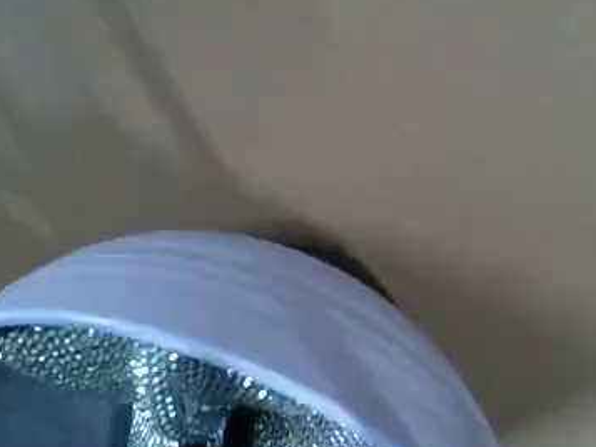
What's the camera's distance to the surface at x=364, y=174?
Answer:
136 millimetres
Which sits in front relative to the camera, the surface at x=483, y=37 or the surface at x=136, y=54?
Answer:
The surface at x=483, y=37
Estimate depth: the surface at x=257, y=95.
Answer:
133 millimetres
